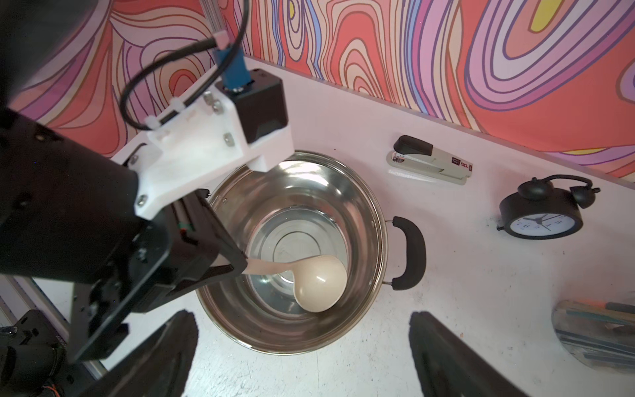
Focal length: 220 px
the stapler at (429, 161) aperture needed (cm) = 5.6
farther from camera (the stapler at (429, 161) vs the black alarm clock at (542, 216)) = stapler
